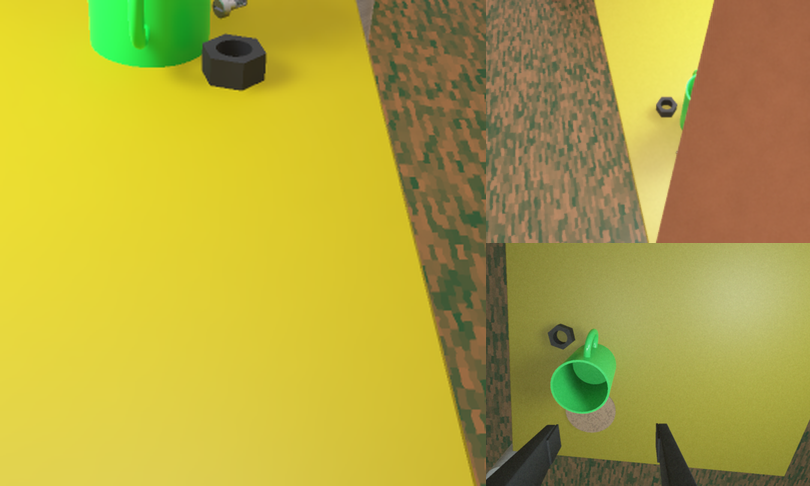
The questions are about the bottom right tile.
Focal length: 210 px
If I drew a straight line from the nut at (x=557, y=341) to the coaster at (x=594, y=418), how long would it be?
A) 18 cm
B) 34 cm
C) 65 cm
A) 18 cm
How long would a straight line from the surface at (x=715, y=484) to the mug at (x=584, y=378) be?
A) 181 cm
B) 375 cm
A) 181 cm
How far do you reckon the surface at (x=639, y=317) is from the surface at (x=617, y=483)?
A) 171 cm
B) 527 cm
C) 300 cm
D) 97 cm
A) 171 cm
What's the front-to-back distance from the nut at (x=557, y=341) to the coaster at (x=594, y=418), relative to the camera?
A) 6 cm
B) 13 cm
A) 6 cm
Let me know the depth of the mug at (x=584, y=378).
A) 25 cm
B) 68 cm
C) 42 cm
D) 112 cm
C) 42 cm
